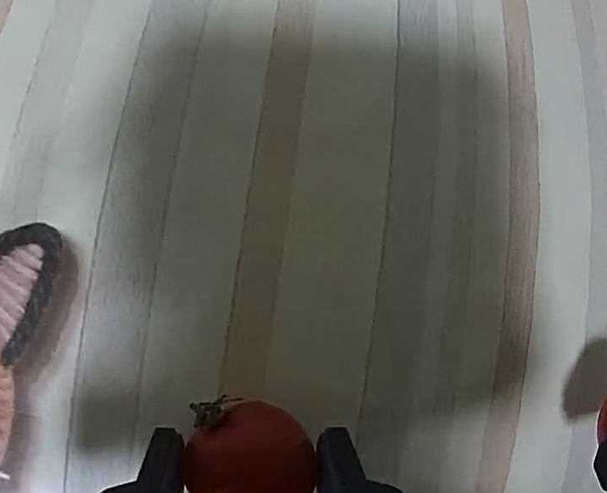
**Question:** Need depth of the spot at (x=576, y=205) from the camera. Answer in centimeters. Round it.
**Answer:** 17 centimeters

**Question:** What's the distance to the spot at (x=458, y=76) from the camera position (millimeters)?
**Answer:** 166 millimeters

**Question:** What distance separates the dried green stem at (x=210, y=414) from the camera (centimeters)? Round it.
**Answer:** 11 centimeters

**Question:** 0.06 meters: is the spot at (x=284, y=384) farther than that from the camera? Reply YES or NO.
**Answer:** YES

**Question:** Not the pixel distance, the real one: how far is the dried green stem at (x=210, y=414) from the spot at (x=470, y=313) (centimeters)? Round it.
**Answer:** 8 centimeters

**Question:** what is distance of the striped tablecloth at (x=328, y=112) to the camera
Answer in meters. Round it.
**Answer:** 0.15 meters

